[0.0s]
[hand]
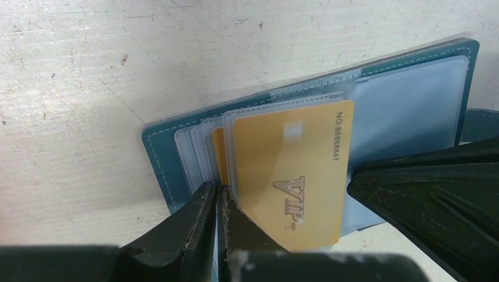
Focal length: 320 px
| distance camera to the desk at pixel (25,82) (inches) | 4.5 |
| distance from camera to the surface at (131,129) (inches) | 5.3 |
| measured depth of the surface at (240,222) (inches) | 3.7 |
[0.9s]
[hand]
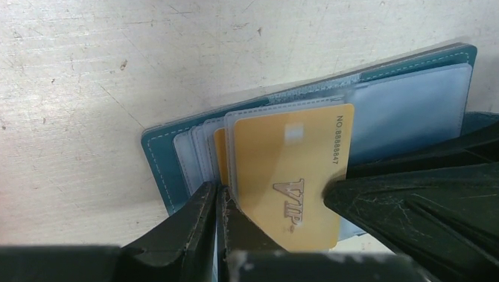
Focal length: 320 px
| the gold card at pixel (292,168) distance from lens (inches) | 5.9 |
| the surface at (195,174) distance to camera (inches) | 5.7 |
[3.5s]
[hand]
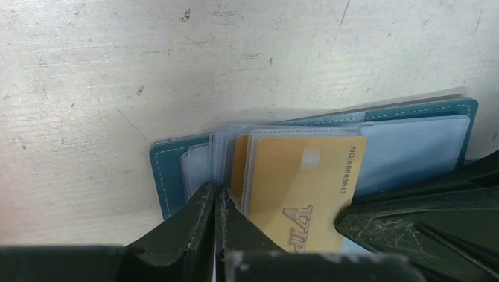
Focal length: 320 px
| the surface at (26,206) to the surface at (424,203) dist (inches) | 7.0 |
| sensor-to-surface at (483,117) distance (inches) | 7.2 |
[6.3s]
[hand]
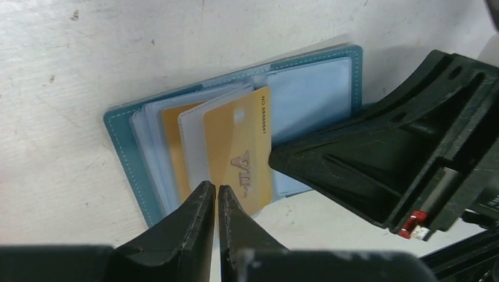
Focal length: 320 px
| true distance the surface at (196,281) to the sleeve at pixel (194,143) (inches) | 3.3 |
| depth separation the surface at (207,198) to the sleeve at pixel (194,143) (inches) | 1.6 |
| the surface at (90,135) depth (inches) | 6.9 |
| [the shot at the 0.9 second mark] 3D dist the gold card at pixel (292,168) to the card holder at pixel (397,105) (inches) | 2.3 |
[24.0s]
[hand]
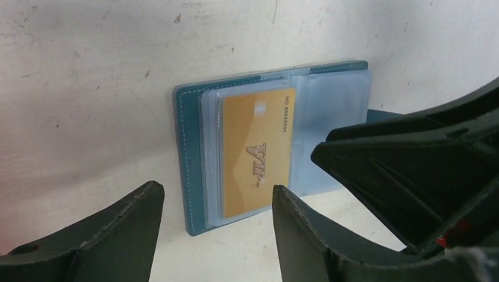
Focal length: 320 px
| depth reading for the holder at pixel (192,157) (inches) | 8.0 |
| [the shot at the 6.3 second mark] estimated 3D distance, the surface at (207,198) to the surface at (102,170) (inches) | 3.8 |
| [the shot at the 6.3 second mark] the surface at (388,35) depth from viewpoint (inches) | 8.8 |
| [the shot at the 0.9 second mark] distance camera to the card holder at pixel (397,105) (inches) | 6.2 |
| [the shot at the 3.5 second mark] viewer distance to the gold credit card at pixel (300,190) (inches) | 6.1 |
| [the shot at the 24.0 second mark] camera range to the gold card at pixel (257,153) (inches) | 8.9 |
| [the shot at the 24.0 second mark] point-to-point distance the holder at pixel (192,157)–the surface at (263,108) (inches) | 2.2 |
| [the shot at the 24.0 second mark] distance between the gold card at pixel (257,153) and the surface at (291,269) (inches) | 5.0 |
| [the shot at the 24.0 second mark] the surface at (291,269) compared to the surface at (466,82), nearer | surface at (291,269) |
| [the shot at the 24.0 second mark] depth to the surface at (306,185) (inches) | 10.5 |
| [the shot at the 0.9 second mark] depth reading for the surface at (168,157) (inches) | 5.5 |
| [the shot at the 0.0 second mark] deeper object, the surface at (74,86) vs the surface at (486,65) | surface at (486,65) |
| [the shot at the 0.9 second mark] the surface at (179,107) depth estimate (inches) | 5.3 |
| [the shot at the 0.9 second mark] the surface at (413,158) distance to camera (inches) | 6.3 |
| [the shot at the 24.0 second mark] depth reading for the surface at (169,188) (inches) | 7.9 |
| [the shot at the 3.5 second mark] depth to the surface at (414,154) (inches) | 6.7 |
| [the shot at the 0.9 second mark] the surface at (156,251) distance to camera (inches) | 2.8 |
